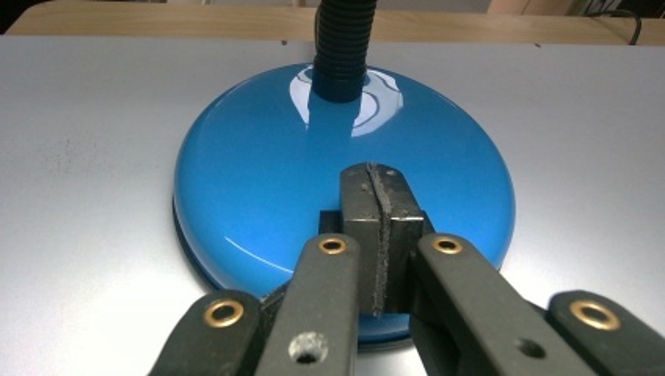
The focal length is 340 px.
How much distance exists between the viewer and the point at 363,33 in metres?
0.139

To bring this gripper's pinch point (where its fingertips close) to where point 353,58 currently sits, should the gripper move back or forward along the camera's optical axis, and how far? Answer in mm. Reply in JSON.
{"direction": "forward", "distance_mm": 34}

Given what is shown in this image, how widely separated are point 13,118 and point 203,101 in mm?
89

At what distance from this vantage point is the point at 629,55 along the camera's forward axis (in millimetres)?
276

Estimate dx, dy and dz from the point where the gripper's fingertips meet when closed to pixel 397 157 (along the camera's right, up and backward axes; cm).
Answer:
(1.6, 1.4, -2.6)

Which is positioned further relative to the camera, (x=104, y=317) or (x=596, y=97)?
(x=596, y=97)

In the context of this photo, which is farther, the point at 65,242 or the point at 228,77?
the point at 228,77

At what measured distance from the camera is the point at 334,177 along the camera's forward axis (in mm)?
128

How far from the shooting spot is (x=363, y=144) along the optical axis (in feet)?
0.461

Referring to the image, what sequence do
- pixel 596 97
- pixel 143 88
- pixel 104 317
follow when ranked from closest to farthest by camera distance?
pixel 104 317
pixel 143 88
pixel 596 97

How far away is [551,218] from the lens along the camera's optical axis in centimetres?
15.9

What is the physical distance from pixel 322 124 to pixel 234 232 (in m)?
0.061

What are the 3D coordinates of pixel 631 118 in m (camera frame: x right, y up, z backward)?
(0.194, 0.045, -0.219)

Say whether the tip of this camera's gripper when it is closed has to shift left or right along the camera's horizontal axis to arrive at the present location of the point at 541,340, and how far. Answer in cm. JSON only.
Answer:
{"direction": "right", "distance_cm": 1.9}

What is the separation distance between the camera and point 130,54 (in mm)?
212

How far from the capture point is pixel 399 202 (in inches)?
3.27

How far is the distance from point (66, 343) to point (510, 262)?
16.3 centimetres

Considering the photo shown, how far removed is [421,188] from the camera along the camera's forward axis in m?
0.129

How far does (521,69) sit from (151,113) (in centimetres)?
24.7

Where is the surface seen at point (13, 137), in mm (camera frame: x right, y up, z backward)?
(-150, 24, -159)

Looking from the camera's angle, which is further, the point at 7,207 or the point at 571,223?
the point at 571,223

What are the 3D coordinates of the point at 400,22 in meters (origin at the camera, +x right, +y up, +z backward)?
(0.064, 0.156, -0.318)

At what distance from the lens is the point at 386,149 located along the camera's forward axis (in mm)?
140

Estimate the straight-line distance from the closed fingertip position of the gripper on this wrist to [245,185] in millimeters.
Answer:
42

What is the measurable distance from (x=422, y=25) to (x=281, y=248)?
0.288 meters

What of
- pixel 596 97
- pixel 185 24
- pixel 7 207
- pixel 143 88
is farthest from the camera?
pixel 185 24

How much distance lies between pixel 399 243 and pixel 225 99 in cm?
10.9
